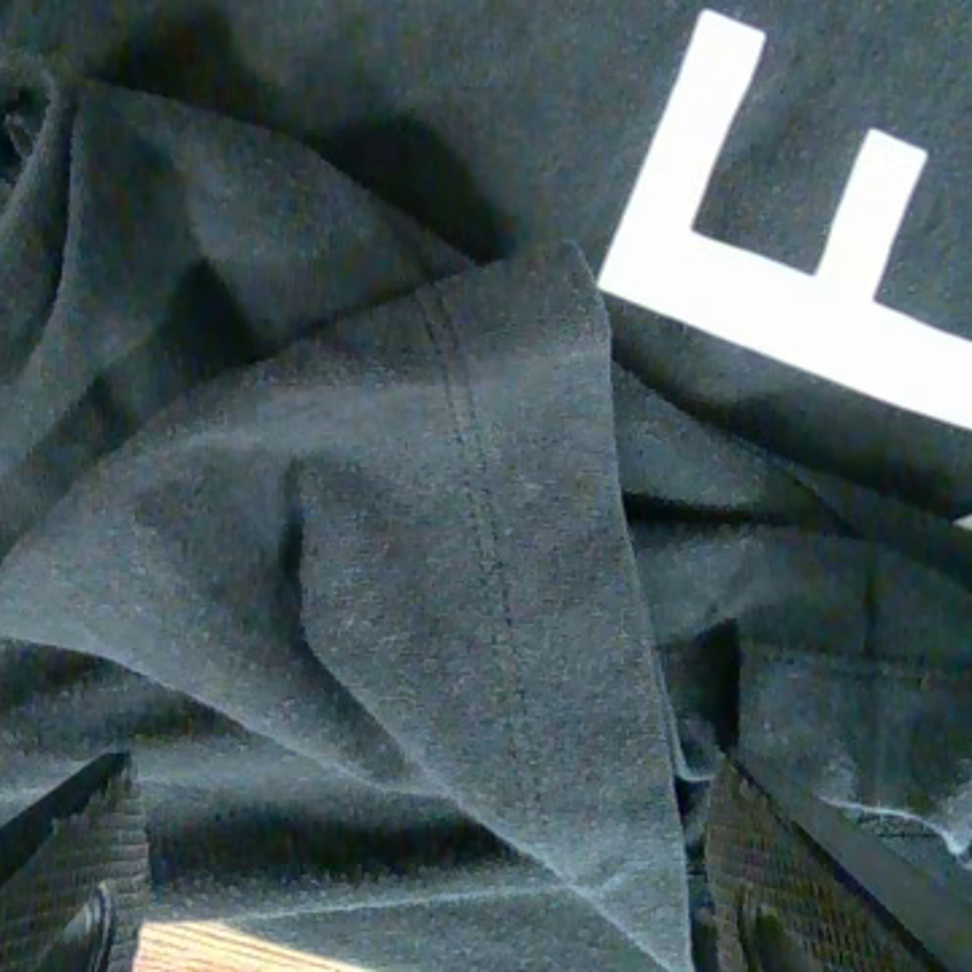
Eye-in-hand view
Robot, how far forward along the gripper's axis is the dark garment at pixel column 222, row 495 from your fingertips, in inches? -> 1.7
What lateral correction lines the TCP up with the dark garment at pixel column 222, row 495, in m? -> left by 0.030
